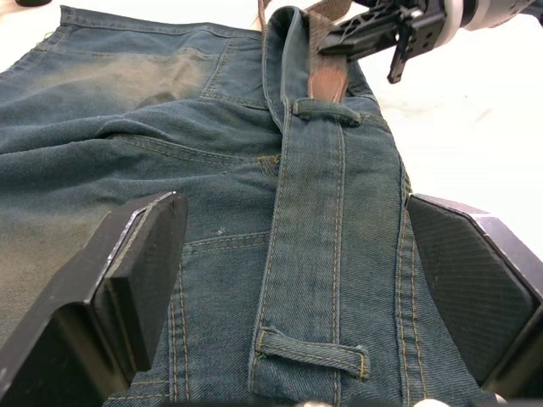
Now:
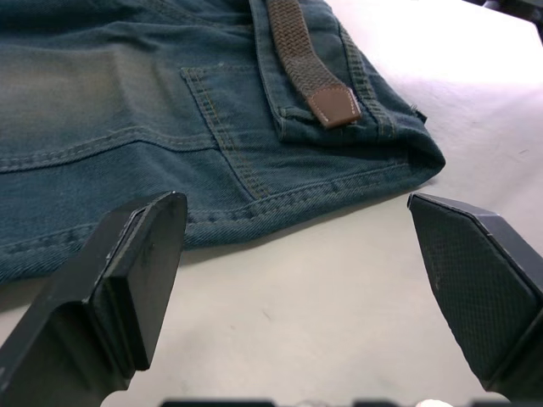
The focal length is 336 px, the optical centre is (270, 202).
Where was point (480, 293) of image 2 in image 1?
on the gripper
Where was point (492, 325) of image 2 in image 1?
on the gripper
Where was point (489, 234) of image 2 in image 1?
on the gripper
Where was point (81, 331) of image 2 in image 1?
on the gripper
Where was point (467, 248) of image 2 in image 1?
on the gripper
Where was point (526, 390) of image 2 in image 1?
on the gripper
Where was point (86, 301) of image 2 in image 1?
on the gripper
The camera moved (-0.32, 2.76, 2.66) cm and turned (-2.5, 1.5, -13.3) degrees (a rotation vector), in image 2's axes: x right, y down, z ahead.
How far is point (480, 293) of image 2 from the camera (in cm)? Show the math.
Same point in image 1: it moves with the camera, so can't triangulate
Depth ≈ 6.9 cm
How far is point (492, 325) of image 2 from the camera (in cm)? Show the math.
Same point in image 1: it moves with the camera, so can't triangulate
Depth ≈ 6.6 cm
